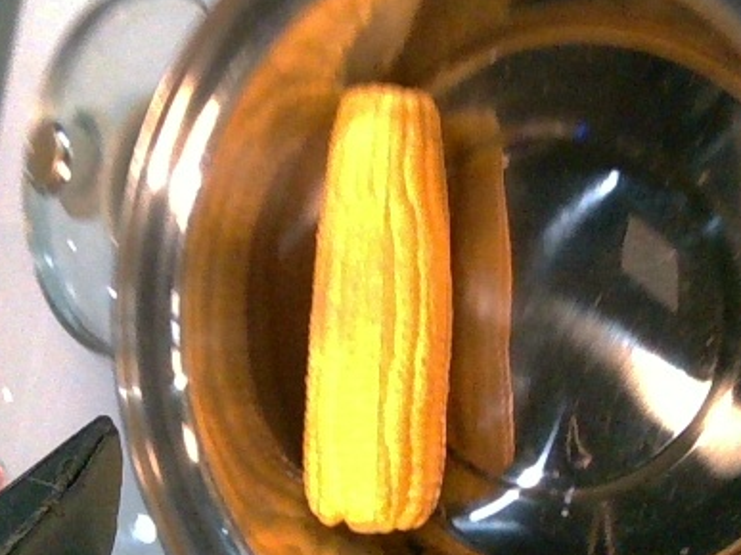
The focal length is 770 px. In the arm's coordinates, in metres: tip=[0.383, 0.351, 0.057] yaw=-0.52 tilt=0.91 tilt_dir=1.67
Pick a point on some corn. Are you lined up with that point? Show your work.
Corn: at (381, 288)
Where the gripper would land if it went straight down: (726, 433)
Gap right in the picture: about -0.083 m
Gap up in the picture: about 0.044 m
Picture right, in the arm's axes = (cos(yaw), sin(yaw)) = (cos(-0.52), sin(-0.52)) = (0.868, -0.497)
Picture up, in the arm's axes = (-sin(yaw), cos(yaw)) = (0.497, 0.868)
Move = gap right * picture right + gap up * picture up = -0.083 * (0.868, -0.497) + 0.044 * (0.497, 0.868) = (-0.050, 0.079) m
Goal = tip + move = (0.383, 0.351) + (-0.050, 0.079) = (0.333, 0.430) m
Distance to move = sqrt((-0.050)^2 + 0.079^2) = 0.093 m
Lined up (within 0.02 m)? 0.093 >= 0.02, so no
